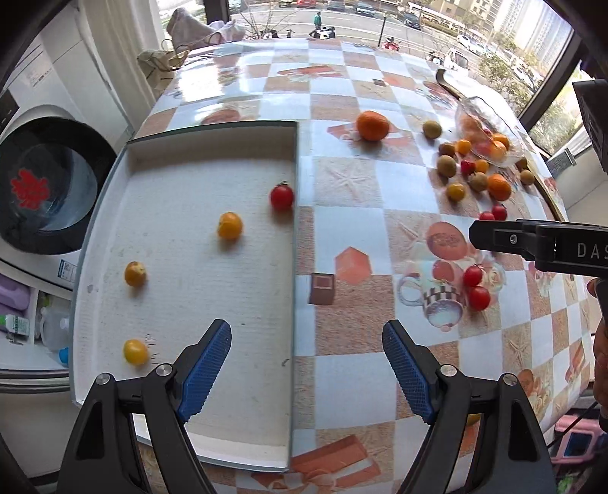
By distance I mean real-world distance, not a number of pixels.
The spot at pixel [178, 132] and the spot at pixel [266, 62]: distance? Round it. Don't use digits.
twenty-five centimetres
How far from the camera would you say the spot at pixel [506, 261] is? Round it. Don't use digits.
twenty centimetres
What's the distance to the spot at pixel [455, 318] from the camera position? Round it. Don't use digits.
eighteen centimetres
